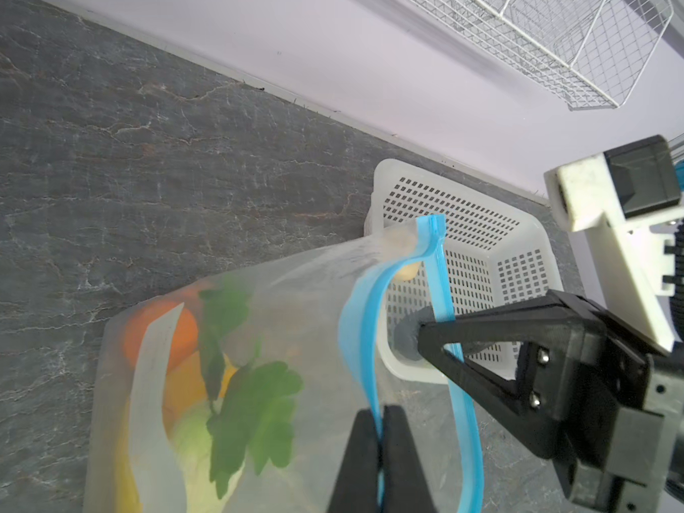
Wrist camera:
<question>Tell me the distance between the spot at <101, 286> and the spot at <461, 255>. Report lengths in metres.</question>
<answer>~0.508 metres</answer>
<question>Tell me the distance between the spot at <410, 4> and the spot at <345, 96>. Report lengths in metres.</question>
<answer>~0.174 metres</answer>
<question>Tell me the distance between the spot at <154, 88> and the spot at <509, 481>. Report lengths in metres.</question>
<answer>~0.695 metres</answer>
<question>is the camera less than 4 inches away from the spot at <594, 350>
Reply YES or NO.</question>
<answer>NO</answer>
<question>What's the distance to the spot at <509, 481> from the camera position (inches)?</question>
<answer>~19.0 inches</answer>
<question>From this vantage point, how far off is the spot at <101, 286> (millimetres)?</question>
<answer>~360 millimetres</answer>
